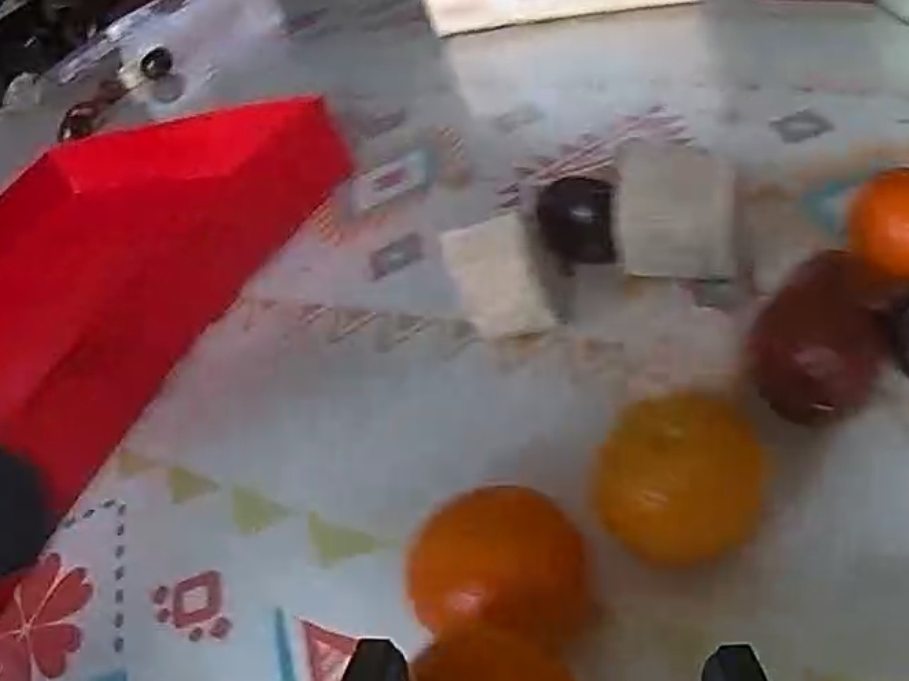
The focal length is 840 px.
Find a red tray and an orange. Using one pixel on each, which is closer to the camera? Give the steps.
Red tray: at (70, 296), depth ≈ 33.2 cm
Orange: at (680, 474), depth ≈ 14.8 cm
Comparison: 14.8 < 33.2
Answer: orange
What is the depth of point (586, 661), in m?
0.16
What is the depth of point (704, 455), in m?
0.15
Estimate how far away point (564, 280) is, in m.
0.24
